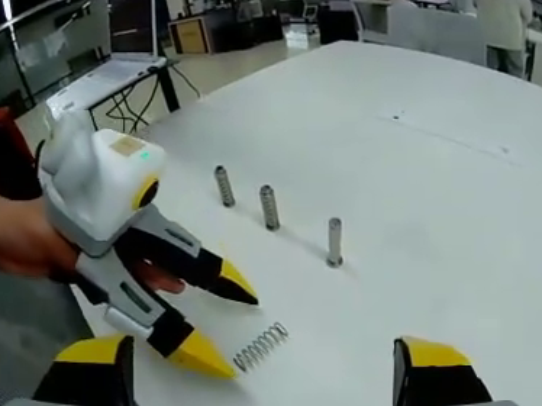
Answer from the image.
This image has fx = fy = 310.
1. By how much does the camera's distance to pixel x=180, y=32 exceed its distance to pixel x=242, y=389?
A) 934.7 cm B) 643.7 cm C) 443.3 cm D) 305.3 cm
C) 443.3 cm
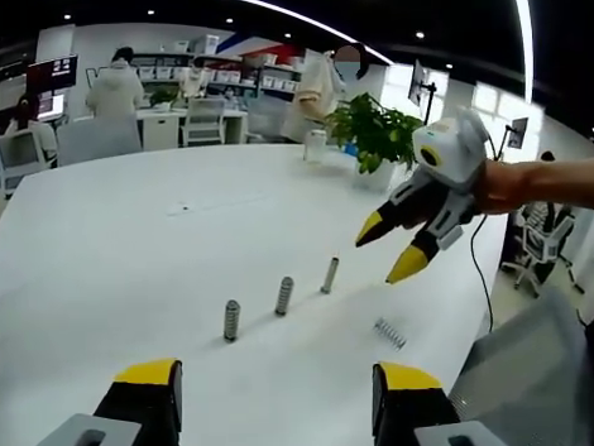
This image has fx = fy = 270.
2. By how much does the camera's distance to pixel x=168, y=94 exceed its distance to pixel x=73, y=168?
A) 143.5 cm B) 219.8 cm C) 93.7 cm
B) 219.8 cm
